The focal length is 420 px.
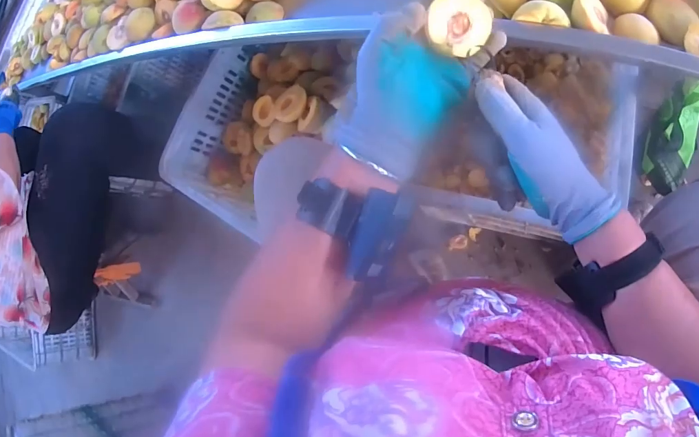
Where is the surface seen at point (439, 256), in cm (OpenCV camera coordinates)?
(16.9, 7.1, 77.8)

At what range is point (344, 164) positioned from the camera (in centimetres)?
33.1

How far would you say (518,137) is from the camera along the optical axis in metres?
0.292

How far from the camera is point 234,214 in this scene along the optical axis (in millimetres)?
703

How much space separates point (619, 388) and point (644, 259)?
0.123 metres

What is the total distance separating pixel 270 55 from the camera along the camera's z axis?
0.864 metres

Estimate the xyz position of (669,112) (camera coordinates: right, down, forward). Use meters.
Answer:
(0.437, -0.165, 0.457)

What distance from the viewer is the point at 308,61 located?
797mm

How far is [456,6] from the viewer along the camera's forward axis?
32.1cm

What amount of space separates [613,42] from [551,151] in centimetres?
17.8

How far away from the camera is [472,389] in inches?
8.33

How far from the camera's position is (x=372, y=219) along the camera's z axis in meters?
0.309

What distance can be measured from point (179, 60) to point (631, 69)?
3.566ft

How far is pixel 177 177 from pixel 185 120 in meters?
0.113

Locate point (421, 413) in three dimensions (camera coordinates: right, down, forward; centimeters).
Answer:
(3.2, 9.3, 18.7)

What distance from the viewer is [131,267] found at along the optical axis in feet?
3.715

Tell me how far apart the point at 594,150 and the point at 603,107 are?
0.085 metres
